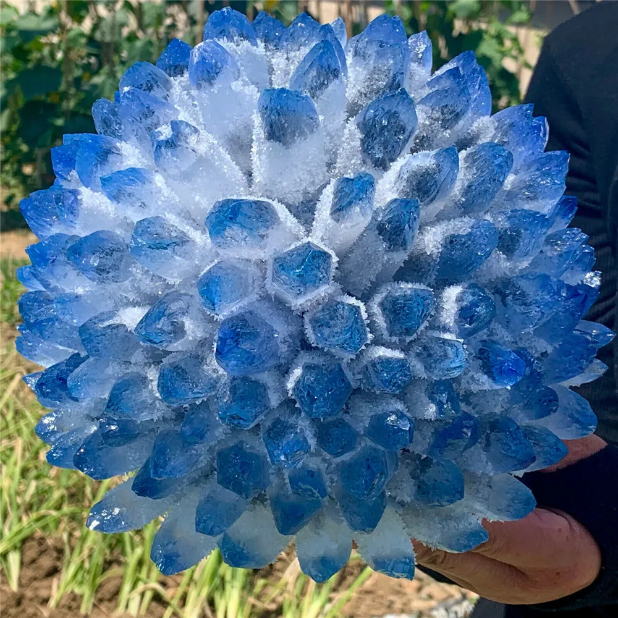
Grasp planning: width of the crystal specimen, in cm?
24.0

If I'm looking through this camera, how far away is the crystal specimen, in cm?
39.4

